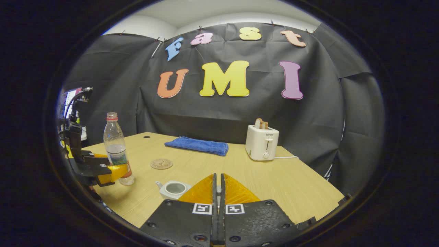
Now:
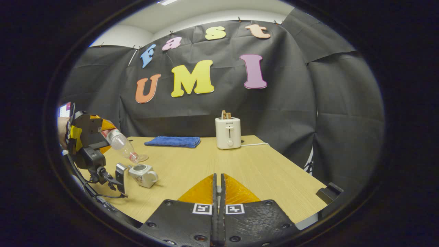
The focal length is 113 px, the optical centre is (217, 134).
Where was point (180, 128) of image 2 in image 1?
[206, 130]
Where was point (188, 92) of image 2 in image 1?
[220, 92]
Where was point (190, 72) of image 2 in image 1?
[224, 71]
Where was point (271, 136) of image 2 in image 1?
[298, 149]
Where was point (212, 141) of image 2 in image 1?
[240, 149]
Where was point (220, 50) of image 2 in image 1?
[256, 53]
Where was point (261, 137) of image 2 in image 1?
[288, 149]
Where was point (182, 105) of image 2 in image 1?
[211, 106]
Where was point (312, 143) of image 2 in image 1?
[334, 159]
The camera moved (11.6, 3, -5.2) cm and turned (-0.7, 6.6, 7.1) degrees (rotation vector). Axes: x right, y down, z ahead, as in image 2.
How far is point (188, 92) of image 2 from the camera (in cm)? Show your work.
Same point in image 1: (220, 92)
Lens distortion: too large to triangulate
Depth by eye ≈ 82.6 cm
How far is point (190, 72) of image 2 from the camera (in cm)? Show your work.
Same point in image 1: (224, 71)
Lens distortion: too large to triangulate
Depth by eye ≈ 78.6 cm
